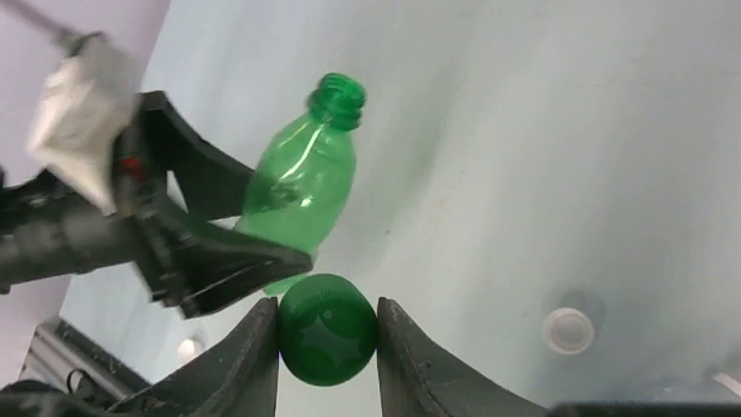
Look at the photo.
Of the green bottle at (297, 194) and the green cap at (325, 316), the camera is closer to the green cap.
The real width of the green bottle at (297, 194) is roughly 5.3 centimeters.
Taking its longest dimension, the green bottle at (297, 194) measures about 10.5 centimeters.
